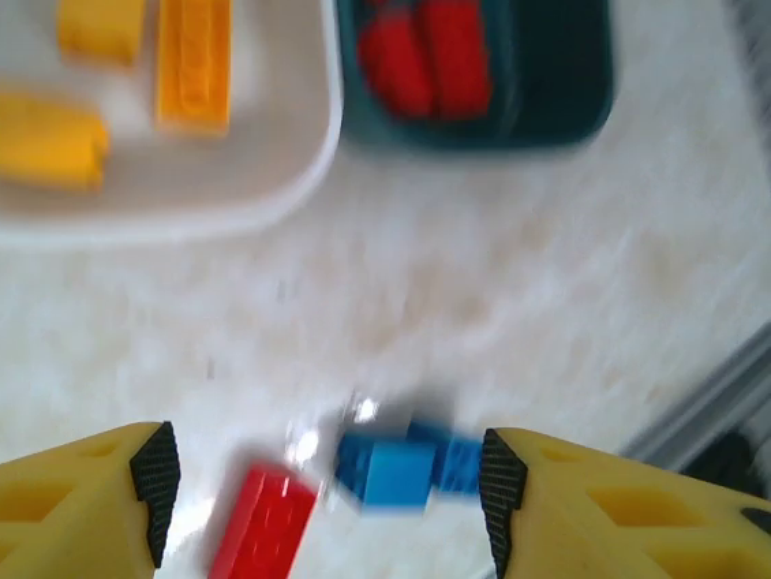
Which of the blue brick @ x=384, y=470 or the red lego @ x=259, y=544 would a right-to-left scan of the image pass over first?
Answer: the blue brick
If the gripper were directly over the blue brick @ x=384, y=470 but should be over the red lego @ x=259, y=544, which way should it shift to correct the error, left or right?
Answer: left
